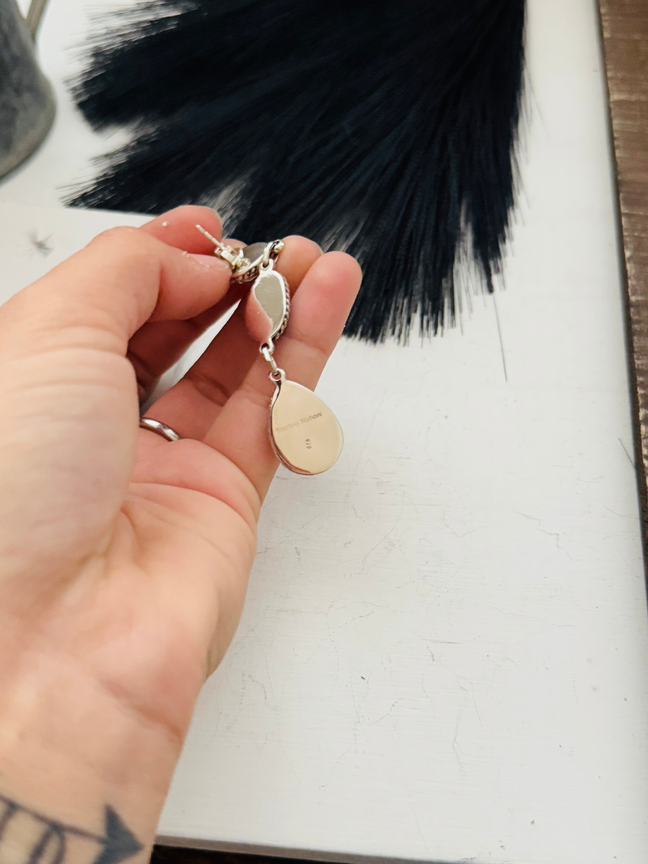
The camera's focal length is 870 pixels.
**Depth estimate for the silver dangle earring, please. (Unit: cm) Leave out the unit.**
19.3

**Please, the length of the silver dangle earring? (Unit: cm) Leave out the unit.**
5.3

